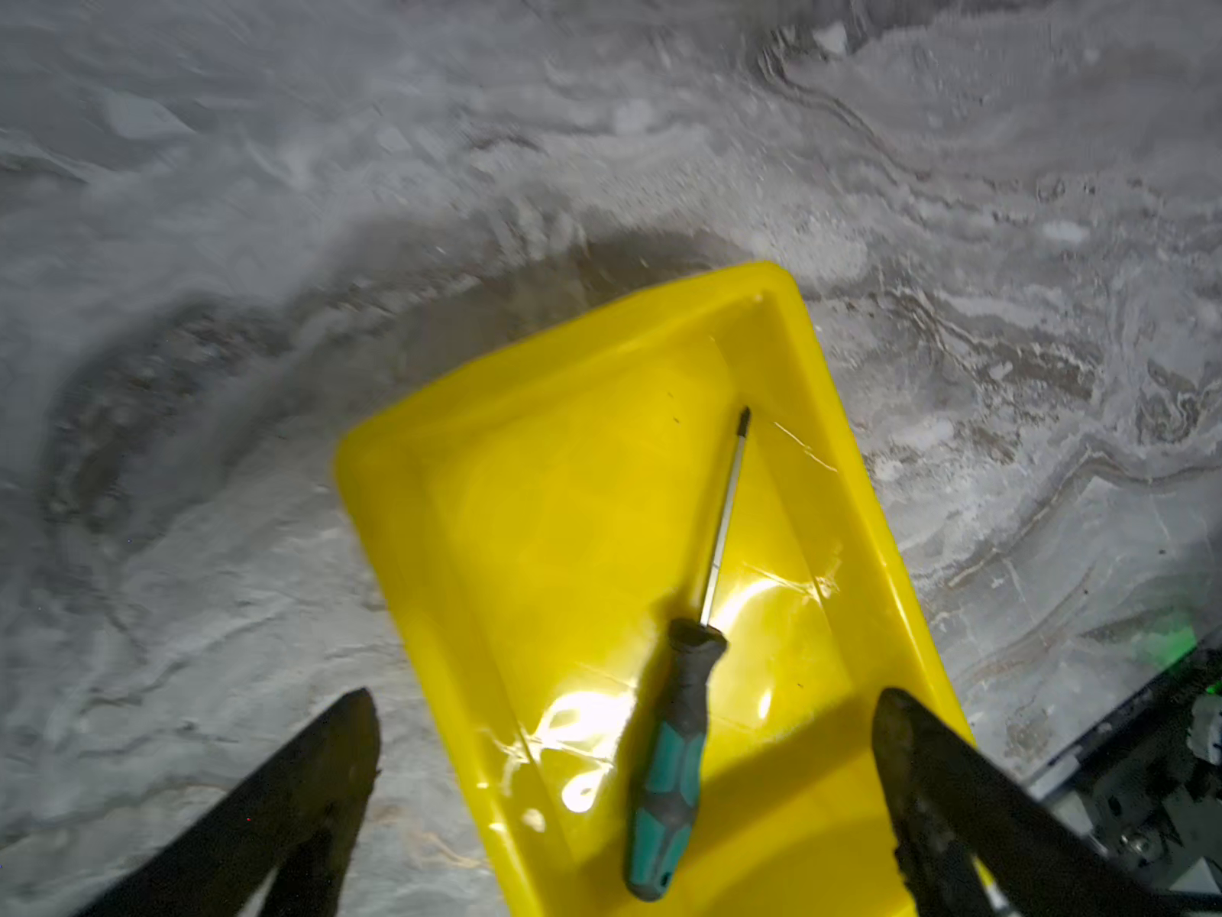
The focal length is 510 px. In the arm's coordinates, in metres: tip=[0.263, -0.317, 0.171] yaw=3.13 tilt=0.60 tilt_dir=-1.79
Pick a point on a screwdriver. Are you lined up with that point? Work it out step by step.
Screwdriver: at (664, 816)
Spot straight below the gripper: (582, 593)
Error right in the image ≈ 0.032 m
Error up in the image ≈ -0.078 m
Image right, in the arm's axes = (cos(yaw), sin(yaw)) = (cos(3.13), sin(3.13)) = (-1.000, 0.012)
Image up, in the arm's axes = (-sin(yaw), cos(yaw)) = (-0.012, -1.000)
Move = error right × image right + error up × image up = 0.032 × (-1.000, 0.012) + (-0.078) × (-0.012, -1.000) = (-0.031, 0.078) m
Goal = tip + move = (0.263, -0.317) + (-0.031, 0.078) = (0.232, -0.239) m
Length of the move = √((-0.031)² + 0.078²) = 0.084 m
Lined up (within 0.02 m)? 0.084 ≥ 0.02, so no
